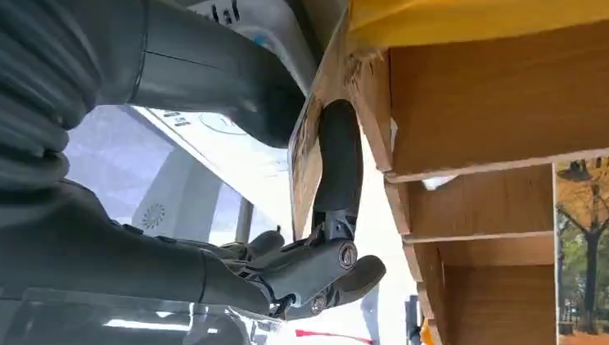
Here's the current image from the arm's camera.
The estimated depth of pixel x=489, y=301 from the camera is 17.4 cm.
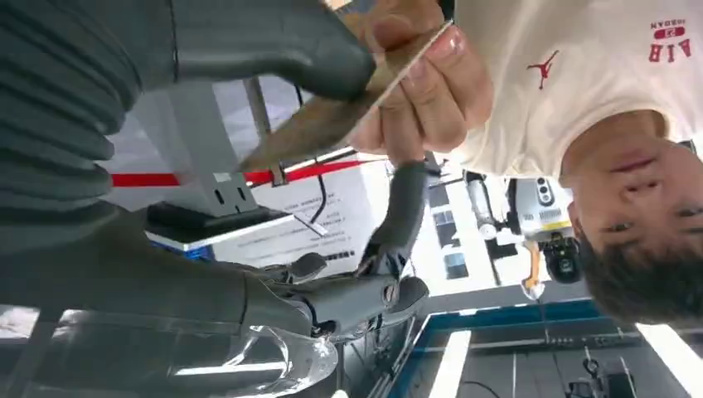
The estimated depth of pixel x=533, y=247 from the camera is 175.5 cm.
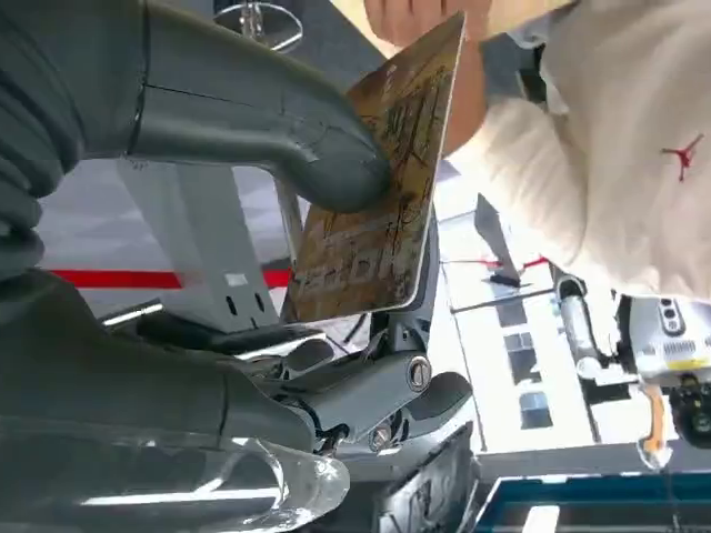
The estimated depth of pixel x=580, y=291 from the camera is 174.0 cm.
